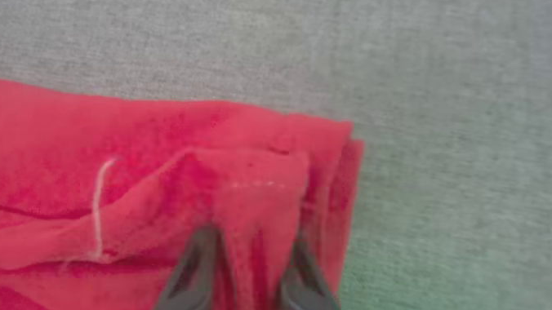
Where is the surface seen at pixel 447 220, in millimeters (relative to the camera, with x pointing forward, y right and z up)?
(117, 48, -19)

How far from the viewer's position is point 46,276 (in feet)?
0.334

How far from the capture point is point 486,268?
0.113 m

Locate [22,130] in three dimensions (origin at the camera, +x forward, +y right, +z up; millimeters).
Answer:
(111, -74, 7)

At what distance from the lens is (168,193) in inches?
3.87

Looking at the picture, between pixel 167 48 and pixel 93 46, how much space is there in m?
0.027

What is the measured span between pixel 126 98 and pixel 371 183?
0.082 meters

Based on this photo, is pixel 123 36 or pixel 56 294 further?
pixel 123 36

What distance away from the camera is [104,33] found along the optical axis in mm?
136

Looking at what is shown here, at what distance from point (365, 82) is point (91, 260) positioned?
0.096 metres

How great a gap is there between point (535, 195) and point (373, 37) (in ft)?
0.218

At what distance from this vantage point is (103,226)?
3.94 inches

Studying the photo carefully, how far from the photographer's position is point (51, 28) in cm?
13.7

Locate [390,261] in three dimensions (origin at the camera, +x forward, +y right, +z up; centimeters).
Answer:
(11.4, 3.2, -3.0)

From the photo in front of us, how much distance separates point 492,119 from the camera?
12.6 cm

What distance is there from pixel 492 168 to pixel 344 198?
0.045 meters

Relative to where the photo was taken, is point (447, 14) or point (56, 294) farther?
point (447, 14)

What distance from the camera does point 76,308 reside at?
99mm

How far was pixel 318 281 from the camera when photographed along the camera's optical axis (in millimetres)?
79

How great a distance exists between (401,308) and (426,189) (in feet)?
0.112
